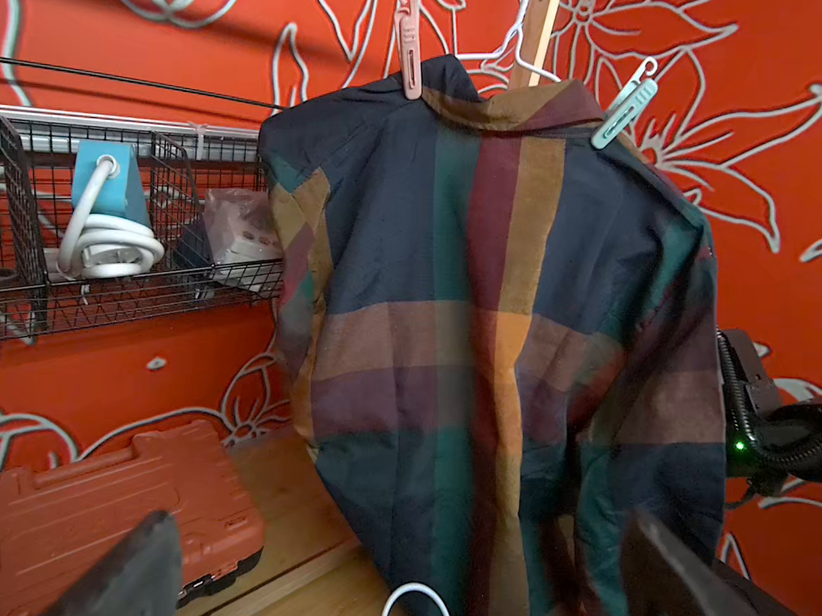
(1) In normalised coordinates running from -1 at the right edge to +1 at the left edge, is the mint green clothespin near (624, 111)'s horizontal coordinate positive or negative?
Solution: negative
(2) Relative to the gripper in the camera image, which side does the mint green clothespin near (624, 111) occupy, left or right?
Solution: right
